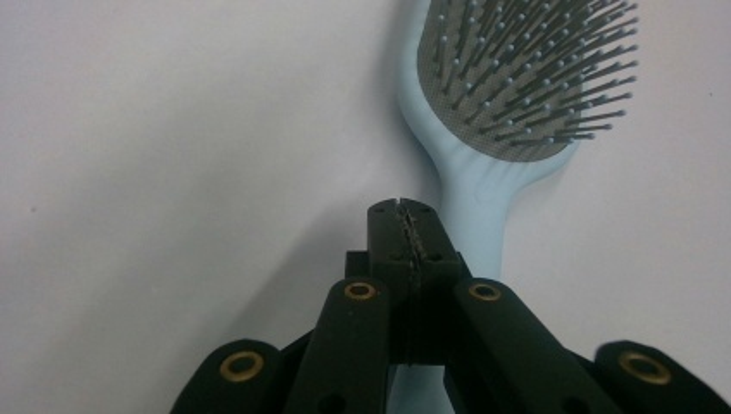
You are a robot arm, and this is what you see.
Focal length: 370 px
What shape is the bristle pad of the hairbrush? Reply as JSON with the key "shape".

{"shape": "oval"}

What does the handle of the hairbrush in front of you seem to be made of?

The handle seems to be made of plastic.

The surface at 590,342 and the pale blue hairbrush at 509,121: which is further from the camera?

the surface at 590,342

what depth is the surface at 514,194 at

9.9 centimeters

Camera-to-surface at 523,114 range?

9.8 centimeters

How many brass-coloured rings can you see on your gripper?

Four rings

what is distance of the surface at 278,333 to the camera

10.7 centimeters

